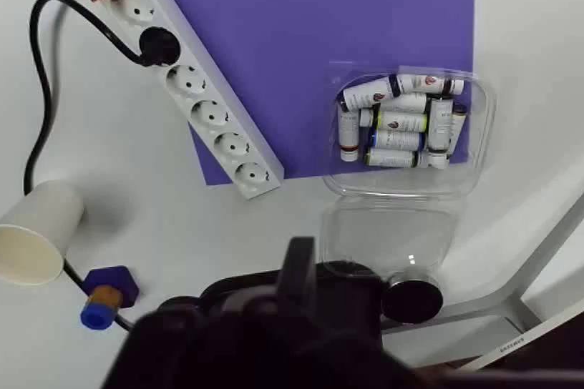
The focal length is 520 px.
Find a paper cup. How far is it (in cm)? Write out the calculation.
Pixel: (22, 245)
Opposite edges: (13, 207), (62, 266)
Span in the image = sqrt((62 - 13)**2 + (266 - 207)**2) = 77 px
Real span ~ 8.3 cm
Depth = focal length * real span / span in the image = 520 * 8.3 / 77 = 56.1 cm
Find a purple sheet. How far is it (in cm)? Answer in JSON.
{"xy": [298, 9], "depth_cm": 54.7}
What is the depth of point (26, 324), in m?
0.788
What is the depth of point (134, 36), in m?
0.514
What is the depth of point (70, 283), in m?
0.744
